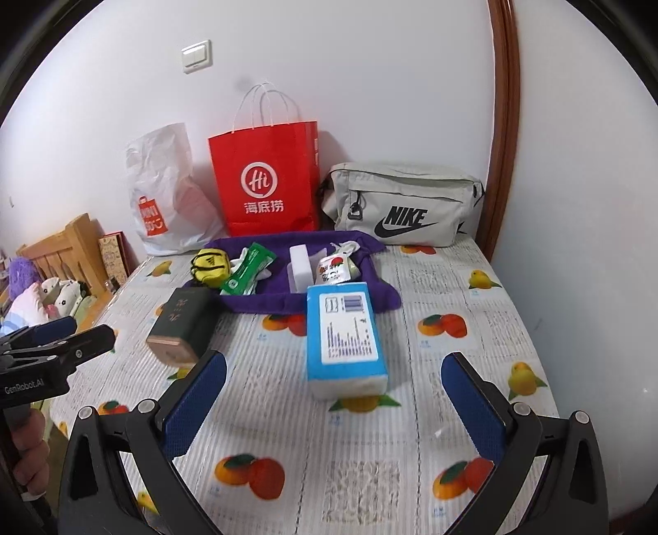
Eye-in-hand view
<question>Is the point at (x=392, y=449) in front of the point at (x=419, y=381), as seen from the camera?
Options: Yes | No</question>
<answer>Yes</answer>
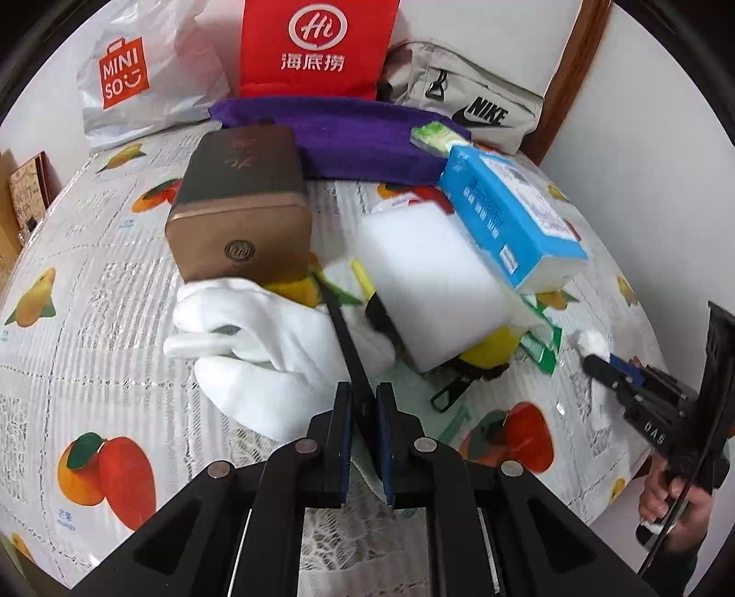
<question>Is the point at (x=553, y=264) in front of the point at (x=422, y=169), as seen from the camera?
Options: No | Yes</question>
<answer>Yes</answer>
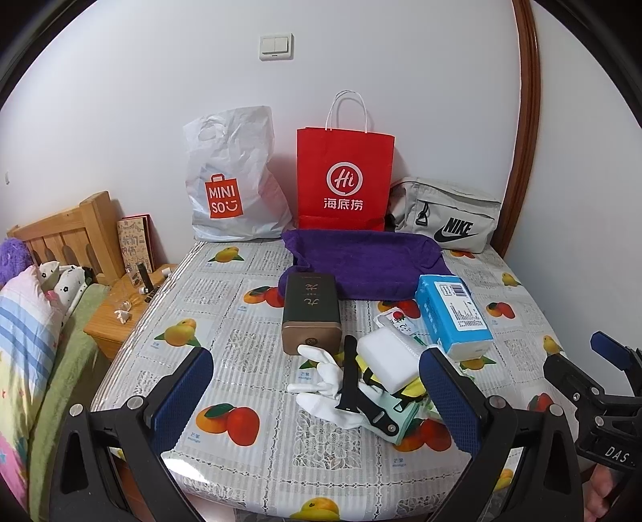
<question>Is the point at (x=249, y=148) in front of the point at (x=390, y=400), as seen from the camera?
Options: Yes | No</question>
<answer>No</answer>
